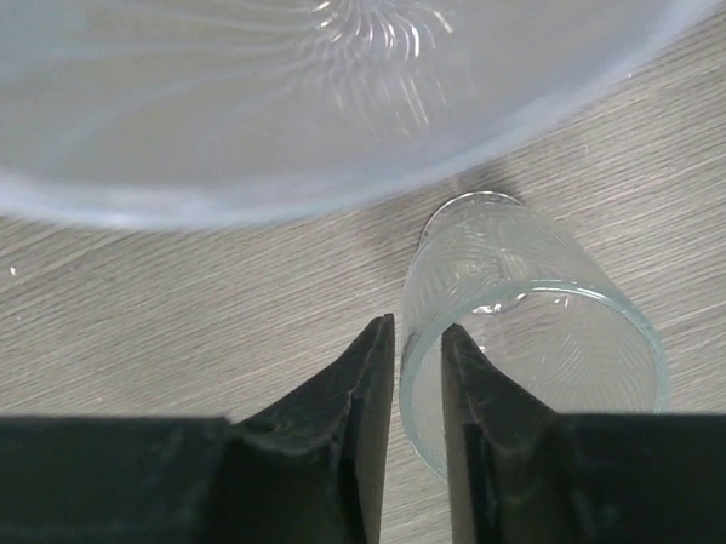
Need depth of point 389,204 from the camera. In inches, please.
Close to 9.0 in.

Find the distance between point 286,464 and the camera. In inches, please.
1.8 in, roughly.

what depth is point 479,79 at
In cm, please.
Point 479,79 sits about 20.8 cm away.

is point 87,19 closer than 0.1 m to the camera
No.

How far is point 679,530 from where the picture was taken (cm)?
Estimated at 2.8 cm.

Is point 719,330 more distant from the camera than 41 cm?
No.

